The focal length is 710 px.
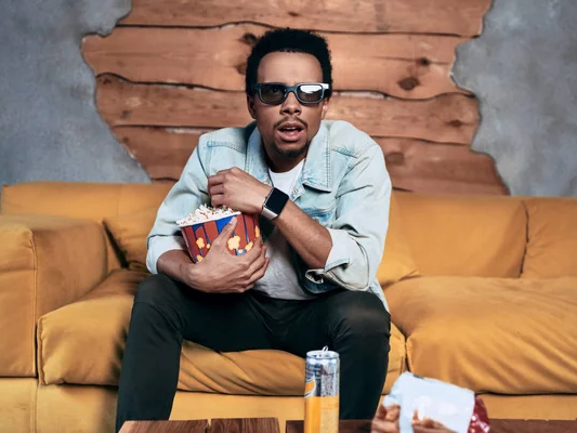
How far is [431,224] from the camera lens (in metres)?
2.58

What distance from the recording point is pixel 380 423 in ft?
3.20

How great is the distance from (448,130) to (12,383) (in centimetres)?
188

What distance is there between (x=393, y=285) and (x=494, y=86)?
105 centimetres

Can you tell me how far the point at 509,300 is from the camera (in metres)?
2.01

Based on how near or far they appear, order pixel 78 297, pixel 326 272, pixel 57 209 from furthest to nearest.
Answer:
pixel 57 209 > pixel 78 297 > pixel 326 272

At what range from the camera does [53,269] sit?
6.33 feet

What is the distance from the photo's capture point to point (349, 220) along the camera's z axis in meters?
1.77

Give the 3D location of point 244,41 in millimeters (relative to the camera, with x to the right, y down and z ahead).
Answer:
(-176, -692, 2818)

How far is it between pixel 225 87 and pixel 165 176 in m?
0.43

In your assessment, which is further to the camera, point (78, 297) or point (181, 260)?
point (78, 297)

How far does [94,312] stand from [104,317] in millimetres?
34

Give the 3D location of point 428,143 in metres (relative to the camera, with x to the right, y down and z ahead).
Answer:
(0.57, -0.30, 2.88)

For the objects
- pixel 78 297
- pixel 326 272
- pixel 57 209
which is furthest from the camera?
pixel 57 209

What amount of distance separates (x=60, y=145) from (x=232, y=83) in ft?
2.38

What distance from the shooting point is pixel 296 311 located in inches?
69.2

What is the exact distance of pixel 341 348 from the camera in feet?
5.05

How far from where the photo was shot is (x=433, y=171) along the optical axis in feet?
9.51

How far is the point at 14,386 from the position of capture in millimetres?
1860

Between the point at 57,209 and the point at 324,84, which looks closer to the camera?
the point at 324,84

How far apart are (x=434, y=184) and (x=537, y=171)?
436mm

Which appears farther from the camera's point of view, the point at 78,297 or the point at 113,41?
the point at 113,41

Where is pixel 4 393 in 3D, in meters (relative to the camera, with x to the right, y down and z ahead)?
(-0.73, 0.46, 1.86)
